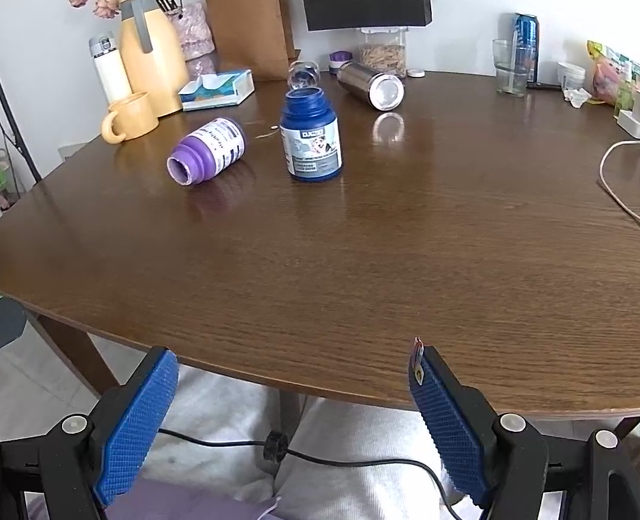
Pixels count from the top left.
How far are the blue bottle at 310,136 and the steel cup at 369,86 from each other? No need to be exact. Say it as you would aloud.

twenty-two centimetres

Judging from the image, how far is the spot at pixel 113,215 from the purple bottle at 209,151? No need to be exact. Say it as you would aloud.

fifteen centimetres

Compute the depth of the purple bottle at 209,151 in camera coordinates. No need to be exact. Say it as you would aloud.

thirty-nine centimetres

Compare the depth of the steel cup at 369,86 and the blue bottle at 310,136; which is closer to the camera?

the blue bottle

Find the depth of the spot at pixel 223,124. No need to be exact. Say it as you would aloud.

forty-one centimetres

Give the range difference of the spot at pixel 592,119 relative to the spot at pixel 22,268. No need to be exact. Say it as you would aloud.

thirteen centimetres

